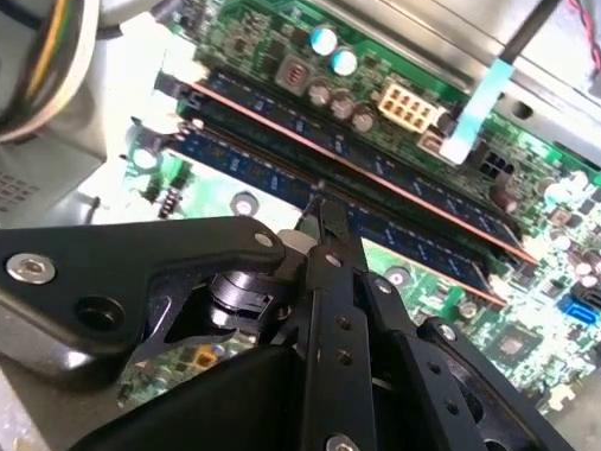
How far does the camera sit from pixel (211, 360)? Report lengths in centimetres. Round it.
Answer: I'd estimate 23 centimetres.
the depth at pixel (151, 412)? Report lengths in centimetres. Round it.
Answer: Somewhere near 6 centimetres.
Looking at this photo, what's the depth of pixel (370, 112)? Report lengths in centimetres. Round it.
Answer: I'd estimate 17 centimetres.
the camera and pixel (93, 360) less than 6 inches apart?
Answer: Yes
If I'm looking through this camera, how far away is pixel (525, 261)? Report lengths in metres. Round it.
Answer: That's 0.18 metres.
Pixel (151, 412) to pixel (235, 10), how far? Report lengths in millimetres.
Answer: That's roughly 142 millimetres.
